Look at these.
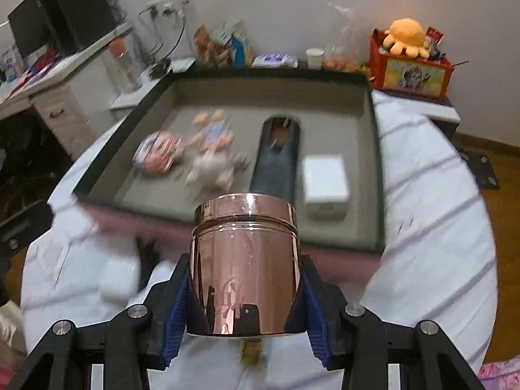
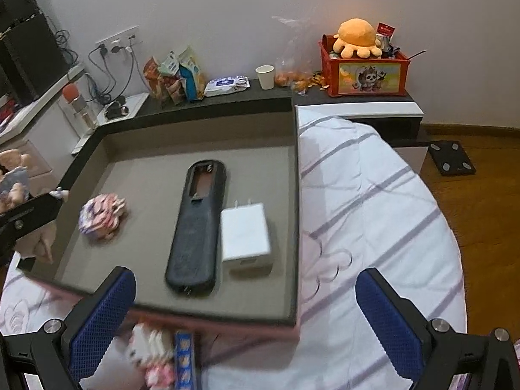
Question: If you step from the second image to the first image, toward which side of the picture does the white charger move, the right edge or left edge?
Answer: right edge

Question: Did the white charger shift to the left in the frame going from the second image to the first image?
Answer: no

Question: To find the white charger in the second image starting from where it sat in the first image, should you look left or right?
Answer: left

